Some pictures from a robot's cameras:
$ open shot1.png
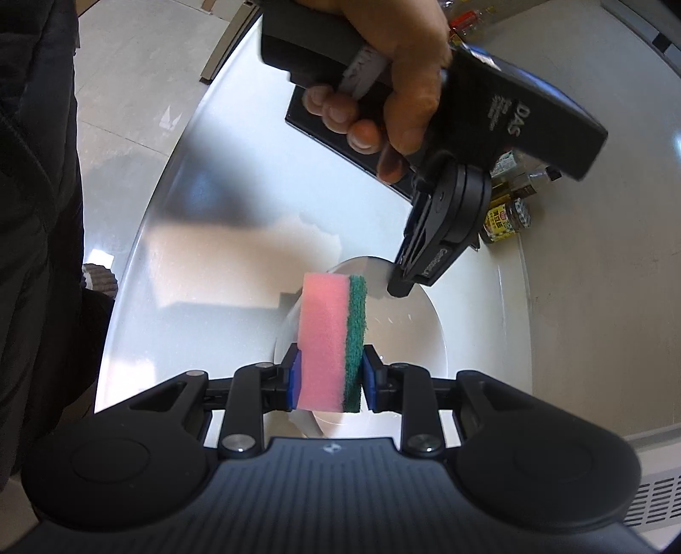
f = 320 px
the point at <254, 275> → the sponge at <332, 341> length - 5.6 inches
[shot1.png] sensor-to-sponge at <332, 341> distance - 5.3 inches
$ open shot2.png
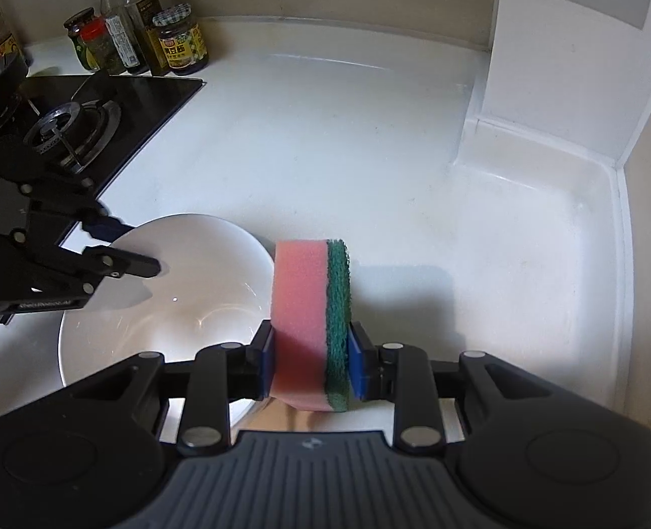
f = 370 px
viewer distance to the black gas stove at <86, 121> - 15.4 inches
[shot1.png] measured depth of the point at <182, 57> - 42.4 inches
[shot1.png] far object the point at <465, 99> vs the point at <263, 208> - the point at <263, 208>
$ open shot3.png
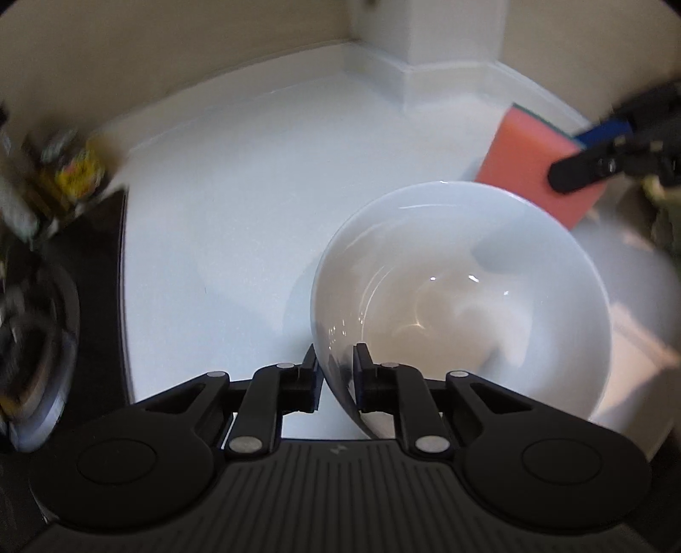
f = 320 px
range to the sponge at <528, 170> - 6.1 inches
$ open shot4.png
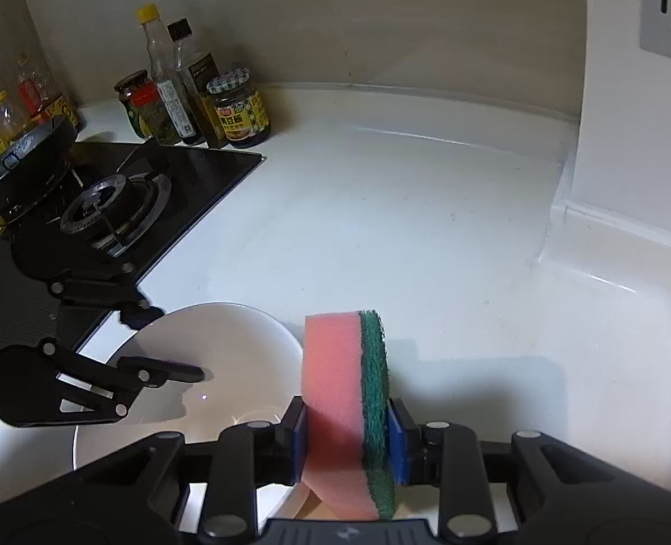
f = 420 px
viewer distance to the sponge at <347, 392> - 5.4 inches
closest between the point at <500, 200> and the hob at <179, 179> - the point at <500, 200>
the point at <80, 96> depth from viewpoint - 34.3 inches
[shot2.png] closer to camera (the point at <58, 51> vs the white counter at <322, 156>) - the white counter at <322, 156>
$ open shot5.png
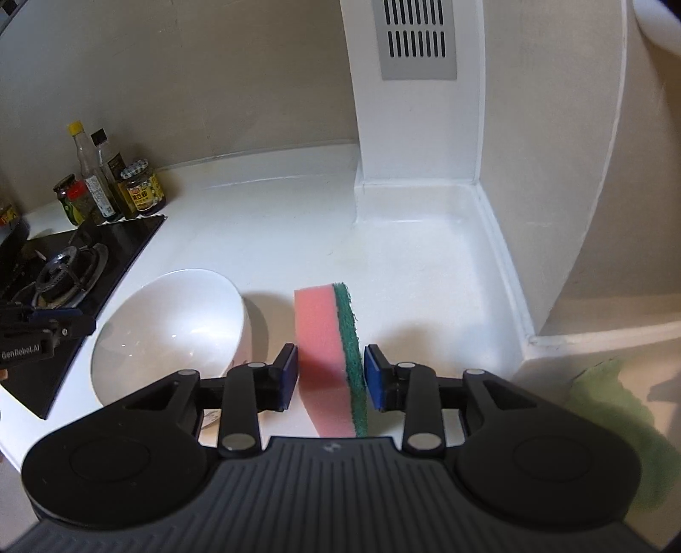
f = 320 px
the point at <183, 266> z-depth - 15.7 inches
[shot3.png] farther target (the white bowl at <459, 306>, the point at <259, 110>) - the point at <259, 110>
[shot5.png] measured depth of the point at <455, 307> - 11.5 inches
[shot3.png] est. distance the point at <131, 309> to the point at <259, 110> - 11.3 inches
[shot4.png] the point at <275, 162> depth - 19.9 inches
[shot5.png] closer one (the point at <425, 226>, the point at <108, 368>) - the point at <108, 368>
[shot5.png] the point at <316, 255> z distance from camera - 14.8 inches
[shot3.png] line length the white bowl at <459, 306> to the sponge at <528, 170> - 3.7 inches
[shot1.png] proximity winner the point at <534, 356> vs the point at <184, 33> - the point at <534, 356>
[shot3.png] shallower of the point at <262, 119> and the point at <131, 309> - the point at <131, 309>
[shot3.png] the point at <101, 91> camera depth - 10.4 inches
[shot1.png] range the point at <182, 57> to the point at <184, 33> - 8.6 inches
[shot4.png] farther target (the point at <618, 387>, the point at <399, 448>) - the point at <618, 387>
